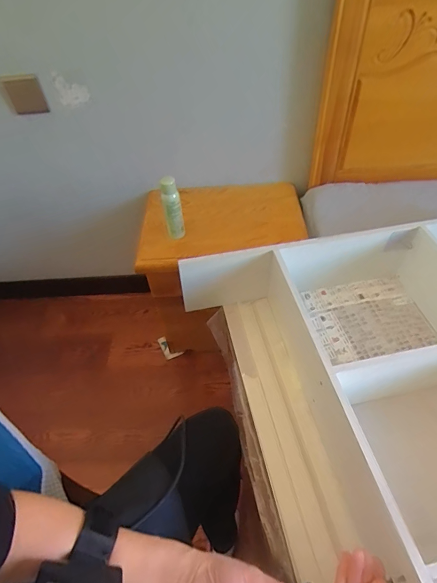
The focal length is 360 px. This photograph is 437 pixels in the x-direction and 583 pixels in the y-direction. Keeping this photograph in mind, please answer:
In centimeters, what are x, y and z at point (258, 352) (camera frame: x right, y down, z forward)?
(8.0, 12.2, 72.5)

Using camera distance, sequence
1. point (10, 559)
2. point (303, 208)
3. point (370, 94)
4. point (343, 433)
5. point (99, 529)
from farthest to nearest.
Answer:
point (303, 208)
point (370, 94)
point (343, 433)
point (99, 529)
point (10, 559)

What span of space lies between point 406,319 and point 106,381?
2.983 feet

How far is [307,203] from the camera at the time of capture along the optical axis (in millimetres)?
1046

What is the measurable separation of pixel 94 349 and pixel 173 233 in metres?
0.570

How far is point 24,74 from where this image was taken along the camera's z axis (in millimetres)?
814

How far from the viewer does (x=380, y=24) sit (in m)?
0.766

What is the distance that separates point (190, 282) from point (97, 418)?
0.639 m

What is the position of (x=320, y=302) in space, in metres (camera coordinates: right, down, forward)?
(0.223, 0.024, 0.791)

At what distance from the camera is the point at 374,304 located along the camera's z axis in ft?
2.554

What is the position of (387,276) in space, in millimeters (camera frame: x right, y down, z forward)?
(382, -35, 817)

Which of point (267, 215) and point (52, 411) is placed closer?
point (267, 215)

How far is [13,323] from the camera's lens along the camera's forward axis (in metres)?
1.319

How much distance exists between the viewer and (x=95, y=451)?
3.356ft

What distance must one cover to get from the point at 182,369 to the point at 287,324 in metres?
0.552

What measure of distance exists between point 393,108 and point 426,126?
12.6cm

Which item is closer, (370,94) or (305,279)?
(305,279)

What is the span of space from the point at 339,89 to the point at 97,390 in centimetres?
109.4

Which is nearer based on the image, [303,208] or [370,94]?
[370,94]

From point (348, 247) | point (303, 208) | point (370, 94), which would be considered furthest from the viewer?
point (303, 208)

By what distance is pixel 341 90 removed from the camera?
86.1cm

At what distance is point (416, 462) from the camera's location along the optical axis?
55.9cm

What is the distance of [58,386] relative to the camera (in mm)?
1160
